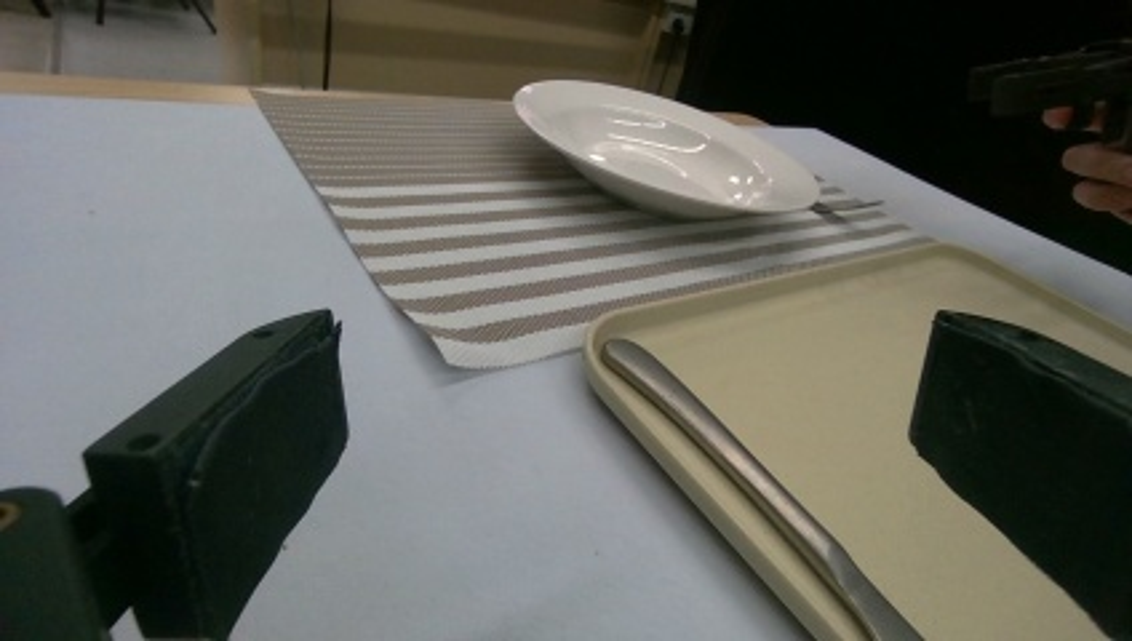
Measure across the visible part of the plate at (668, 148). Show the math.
True size ≈ 19.7 cm
Opposite edges: (514, 105), (812, 205)
Apparent size = √((812 − 514)² + (205 − 105)²) = 314 px
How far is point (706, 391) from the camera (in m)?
0.232
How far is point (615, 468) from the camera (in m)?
0.190
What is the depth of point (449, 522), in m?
0.160
